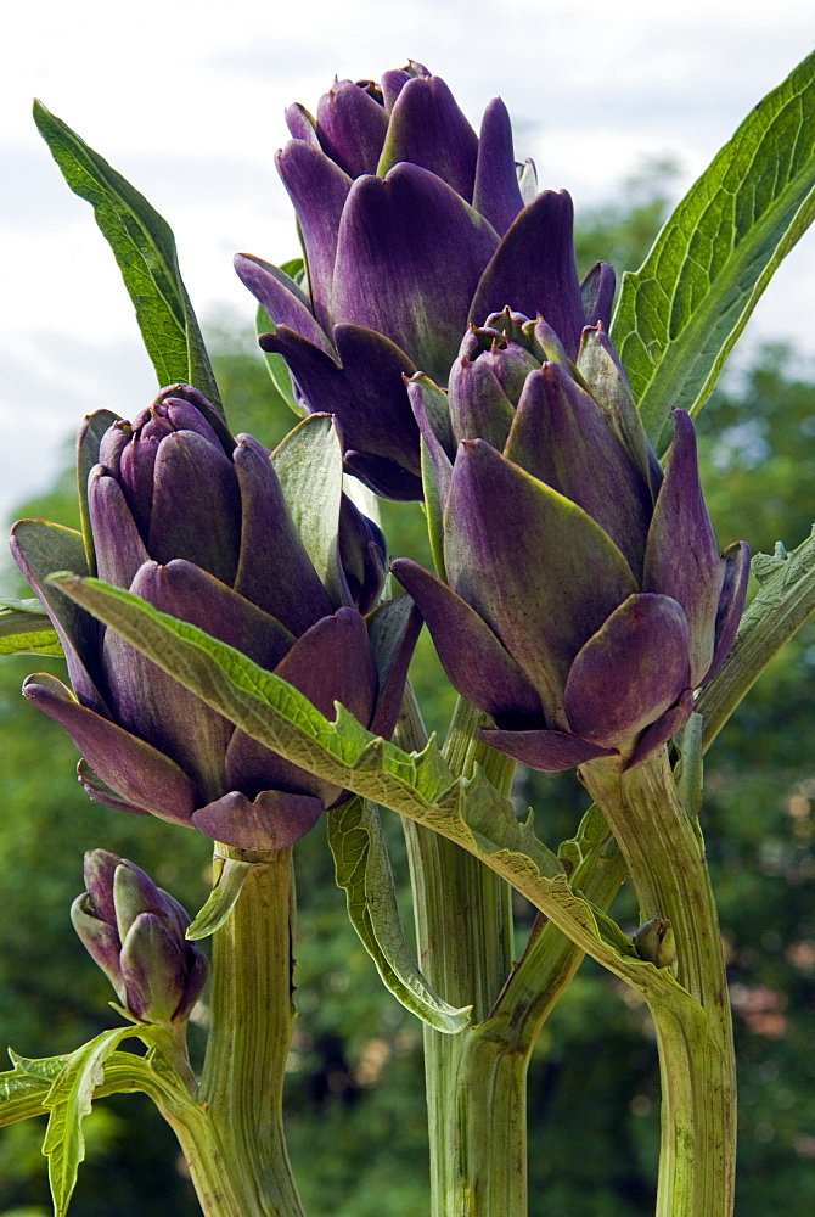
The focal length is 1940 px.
The range from the camera to the purple artichoke located at x=224, y=590 is 0.393 m.
The maximum extent of the artichoke bud located at x=139, y=940 is roughly 0.047 m.
A grasp on the artichoke bud located at x=139, y=940 requires a jaw opening of about 0.025 m.
In this photo, of the serrated leaf located at x=369, y=769 and the artichoke bud located at x=139, y=940, the one closer to the camera is the serrated leaf.
Measured from the camera, the silvery-green leaf located at x=136, y=259 is 0.479 m away.
The purple artichoke located at x=224, y=590 is approximately 0.094 m in width.
